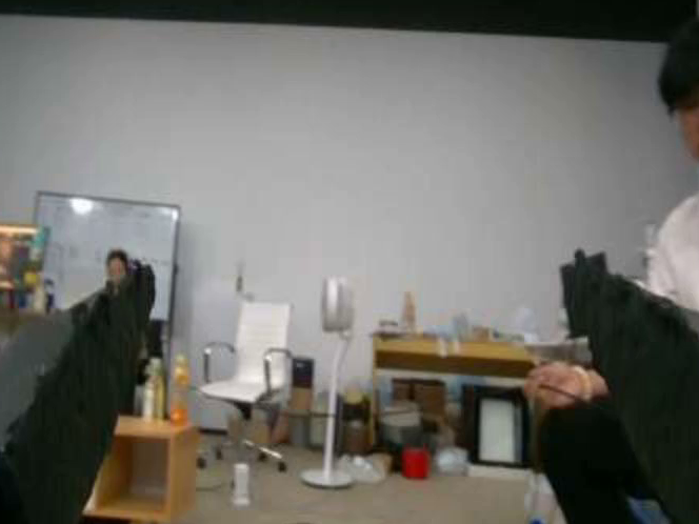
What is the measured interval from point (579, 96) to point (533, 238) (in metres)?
1.143

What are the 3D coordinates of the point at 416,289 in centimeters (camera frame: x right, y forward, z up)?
(61.3, 477.5, -18.4)

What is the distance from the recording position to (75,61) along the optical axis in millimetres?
5045

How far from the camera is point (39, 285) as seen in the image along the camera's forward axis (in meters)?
3.163

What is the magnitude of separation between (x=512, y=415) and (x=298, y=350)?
1.910 m

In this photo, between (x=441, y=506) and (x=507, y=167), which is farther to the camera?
(x=507, y=167)

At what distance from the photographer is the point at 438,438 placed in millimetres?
4002

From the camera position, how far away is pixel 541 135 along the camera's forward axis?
4.973 meters

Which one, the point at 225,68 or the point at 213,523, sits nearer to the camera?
the point at 213,523

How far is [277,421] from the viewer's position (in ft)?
14.015

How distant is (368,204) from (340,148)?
1.629ft

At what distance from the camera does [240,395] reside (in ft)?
10.461

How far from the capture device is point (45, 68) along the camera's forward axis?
197.73 inches

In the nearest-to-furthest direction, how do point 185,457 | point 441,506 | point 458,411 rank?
point 185,457
point 441,506
point 458,411

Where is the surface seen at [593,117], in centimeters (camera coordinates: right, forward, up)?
(229.6, 499.4, 102.8)

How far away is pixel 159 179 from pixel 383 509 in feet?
11.207

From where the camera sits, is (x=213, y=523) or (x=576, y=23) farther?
(x=576, y=23)

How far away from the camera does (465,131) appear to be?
4986mm

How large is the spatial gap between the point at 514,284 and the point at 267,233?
231.3 cm

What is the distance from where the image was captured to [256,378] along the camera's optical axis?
3494 mm

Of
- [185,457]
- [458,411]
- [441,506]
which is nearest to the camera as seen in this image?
[185,457]

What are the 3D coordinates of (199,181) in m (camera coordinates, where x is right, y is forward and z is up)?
(-1.461, 4.964, 0.598)

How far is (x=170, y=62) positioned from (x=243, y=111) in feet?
2.757
